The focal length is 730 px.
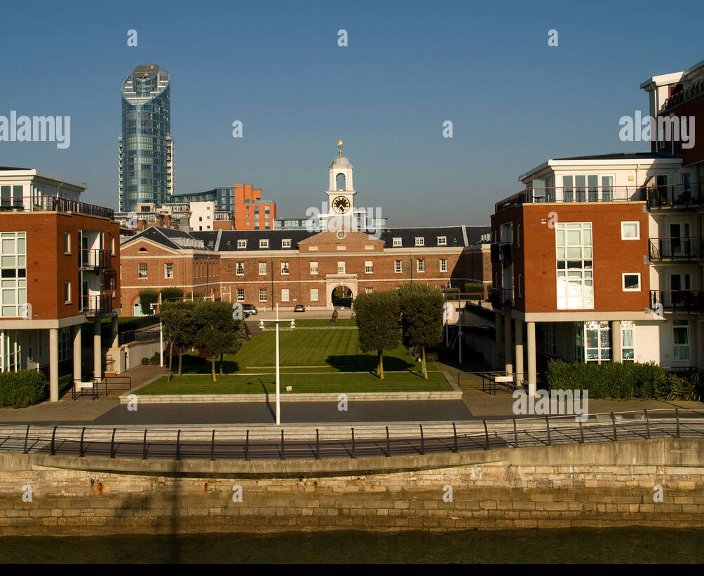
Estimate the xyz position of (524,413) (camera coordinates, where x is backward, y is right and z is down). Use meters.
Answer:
(-28.81, 6.76, 4.88)

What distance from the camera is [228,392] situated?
110 feet

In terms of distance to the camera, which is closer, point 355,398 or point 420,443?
point 420,443

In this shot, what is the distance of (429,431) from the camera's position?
25.6 metres

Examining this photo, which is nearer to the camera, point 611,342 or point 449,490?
point 449,490

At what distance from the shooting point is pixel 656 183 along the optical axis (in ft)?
106

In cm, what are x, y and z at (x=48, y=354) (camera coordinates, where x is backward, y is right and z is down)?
(-3643, -1517, 331)

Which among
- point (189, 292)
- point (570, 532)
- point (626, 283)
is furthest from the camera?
point (189, 292)

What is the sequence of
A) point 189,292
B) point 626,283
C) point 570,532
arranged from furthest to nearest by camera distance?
point 189,292, point 626,283, point 570,532

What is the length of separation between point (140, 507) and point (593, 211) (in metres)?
21.6

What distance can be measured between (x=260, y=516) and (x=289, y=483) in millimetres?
1308

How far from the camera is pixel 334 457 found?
22940mm

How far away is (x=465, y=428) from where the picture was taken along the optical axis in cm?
2579

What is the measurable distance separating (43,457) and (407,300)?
18360 millimetres

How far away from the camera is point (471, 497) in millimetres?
22936

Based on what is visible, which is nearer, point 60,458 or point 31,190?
point 60,458

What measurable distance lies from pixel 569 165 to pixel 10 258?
2524cm

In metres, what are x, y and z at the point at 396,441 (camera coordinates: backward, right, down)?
(-24.44, 1.48, 5.07)

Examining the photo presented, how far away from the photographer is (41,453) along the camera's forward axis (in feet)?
77.7

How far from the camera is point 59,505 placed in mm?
23085

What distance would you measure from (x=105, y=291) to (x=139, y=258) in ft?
125

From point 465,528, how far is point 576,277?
13277 millimetres

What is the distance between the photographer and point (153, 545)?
21.7 m
